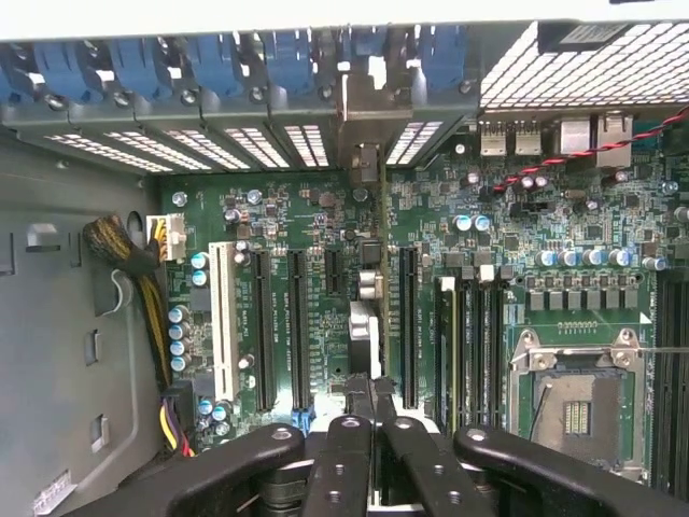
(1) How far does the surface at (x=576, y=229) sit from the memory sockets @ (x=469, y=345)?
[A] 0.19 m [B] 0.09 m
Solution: [B]
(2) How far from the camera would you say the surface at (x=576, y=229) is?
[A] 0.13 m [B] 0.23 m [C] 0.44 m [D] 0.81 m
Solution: [B]
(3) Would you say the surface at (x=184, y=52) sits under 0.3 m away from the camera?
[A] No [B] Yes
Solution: [B]
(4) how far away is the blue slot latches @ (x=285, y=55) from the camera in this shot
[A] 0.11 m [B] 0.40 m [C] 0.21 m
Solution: [A]
